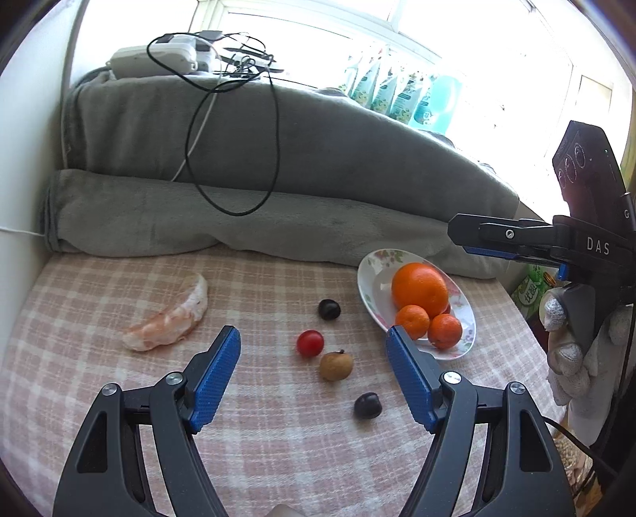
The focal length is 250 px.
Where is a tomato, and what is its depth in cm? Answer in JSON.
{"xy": [310, 343], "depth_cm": 21.1}
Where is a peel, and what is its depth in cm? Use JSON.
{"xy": [169, 324], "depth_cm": 17.9}
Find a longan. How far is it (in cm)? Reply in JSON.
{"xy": [336, 366], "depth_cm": 19.5}
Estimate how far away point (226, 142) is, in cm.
24.7
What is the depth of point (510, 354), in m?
0.285
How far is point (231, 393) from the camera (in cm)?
17.2
